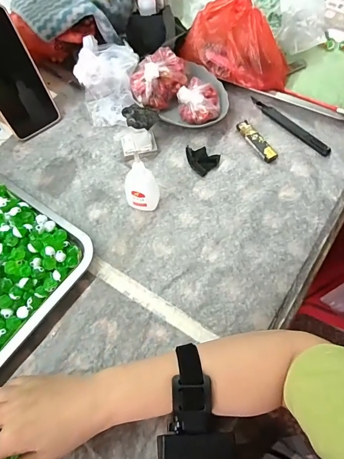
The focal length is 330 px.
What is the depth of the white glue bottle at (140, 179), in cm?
42.7
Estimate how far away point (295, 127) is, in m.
0.51
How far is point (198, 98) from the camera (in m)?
0.50
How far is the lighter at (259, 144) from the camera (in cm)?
50.5
